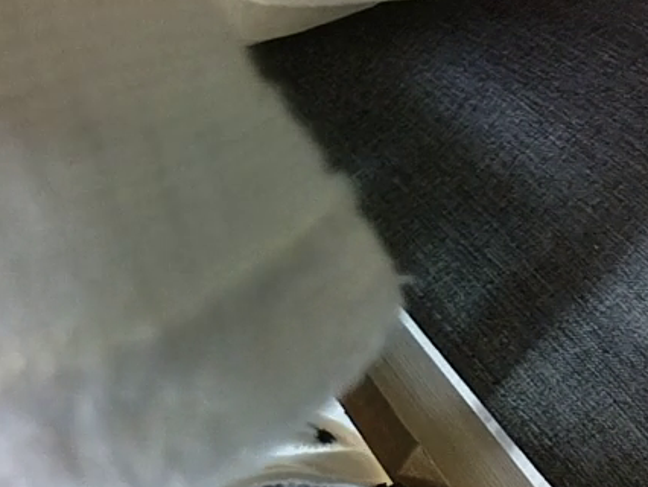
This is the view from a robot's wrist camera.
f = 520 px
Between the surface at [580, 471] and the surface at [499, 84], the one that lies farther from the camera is the surface at [499, 84].
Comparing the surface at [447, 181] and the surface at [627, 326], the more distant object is the surface at [447, 181].
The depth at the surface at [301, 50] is 20 cm.
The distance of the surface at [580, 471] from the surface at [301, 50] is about 18 cm.
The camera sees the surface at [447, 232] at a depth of 14 cm.
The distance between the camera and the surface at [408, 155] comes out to 16 cm.
